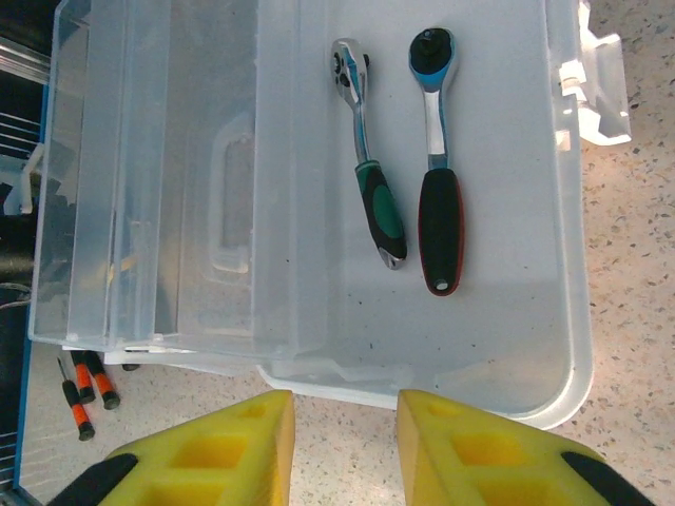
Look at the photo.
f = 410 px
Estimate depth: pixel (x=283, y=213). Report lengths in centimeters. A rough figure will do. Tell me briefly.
23 centimeters.
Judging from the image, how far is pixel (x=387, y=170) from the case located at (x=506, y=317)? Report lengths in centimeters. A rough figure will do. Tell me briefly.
Estimated: 11 centimeters.
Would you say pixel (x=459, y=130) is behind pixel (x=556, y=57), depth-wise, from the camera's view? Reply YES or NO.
YES
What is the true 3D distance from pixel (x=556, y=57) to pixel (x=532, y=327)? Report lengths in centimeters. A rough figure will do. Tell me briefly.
Estimated: 12 centimeters.
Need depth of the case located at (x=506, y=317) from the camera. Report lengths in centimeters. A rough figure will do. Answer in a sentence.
That's 21 centimeters.
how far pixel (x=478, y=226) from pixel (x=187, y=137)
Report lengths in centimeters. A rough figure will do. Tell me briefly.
Somewhere around 31 centimeters.
